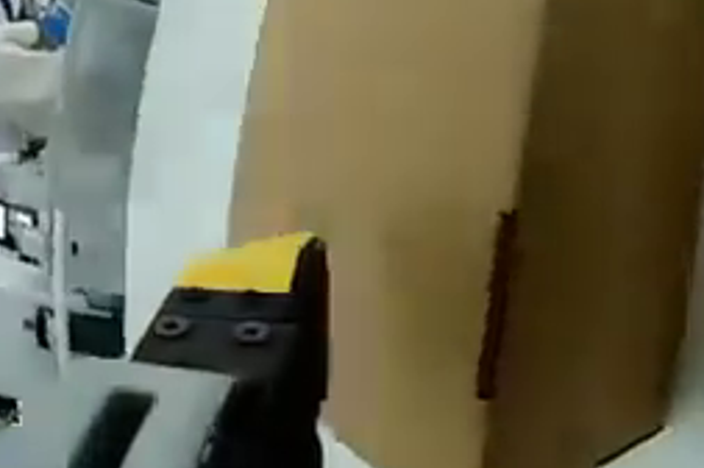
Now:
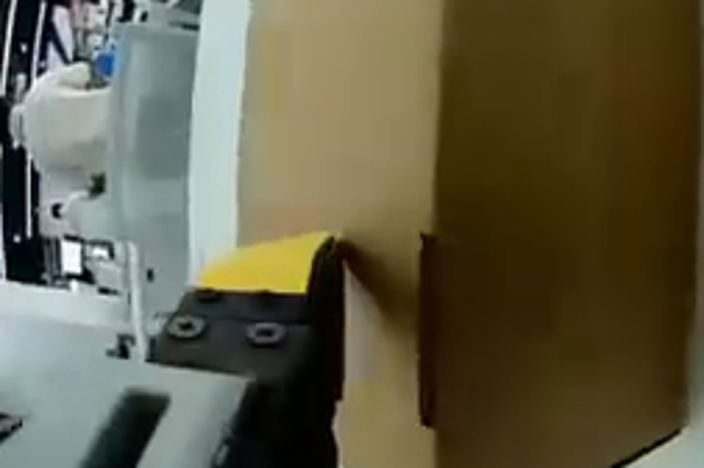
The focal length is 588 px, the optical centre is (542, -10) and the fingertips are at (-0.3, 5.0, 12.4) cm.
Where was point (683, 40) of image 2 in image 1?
[699, 59]
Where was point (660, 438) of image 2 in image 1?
[648, 432]
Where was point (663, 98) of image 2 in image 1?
[682, 112]
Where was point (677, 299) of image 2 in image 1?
[674, 302]
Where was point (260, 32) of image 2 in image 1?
[280, 17]
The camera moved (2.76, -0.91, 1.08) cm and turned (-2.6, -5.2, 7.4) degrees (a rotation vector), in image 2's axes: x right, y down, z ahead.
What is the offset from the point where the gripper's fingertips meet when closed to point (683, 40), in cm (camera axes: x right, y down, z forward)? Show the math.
In image 1: (699, 59)
Lens distortion: small
With the camera's turn undone = (699, 59) rotated by (2.6, 5.2, -7.4) degrees = (763, 9)
Parallax in x = 763 - 683 = 80 px
Pixels from centre = 763 - 542 = 221 px
Depth = (focal length × move right - pixels from centre × move ahead) / parallax = (588 × 2.76 - 221 × 1.08) / 80 = (1622.88 - 238.68) / 80 = 1384.2 / 80 = 17.3 cm
Right of the camera = (x - centre x) × depth / focal length = (683 - 542) × 17.3 / 588 = 4.1 cm
Down from the camera = (y - centre y) × depth / focal length = (40 - (-10)) × 17.3 / 588 = 1.5 cm
Offset = (right, down, depth) - fingertips = (4.1, 1.5, 17.3) - (-0.3, 5.0, 12.4) = (4.4, -3.5, 4.9) cm
Between the fingers? no
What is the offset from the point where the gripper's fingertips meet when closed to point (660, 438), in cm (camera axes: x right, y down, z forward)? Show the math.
In image 1: (648, 432)
Lens distortion: too large to triangulate
Estimated depth ≈ 13.4 cm
Right of the camera ≈ 3.5 cm
Down from the camera ≈ 13.3 cm
Offset = (right, down, depth) - fingertips = (3.5, 13.3, 13.4) - (-0.3, 5.0, 12.4) = (3.8, 8.3, 1.0) cm
Between the fingers? no
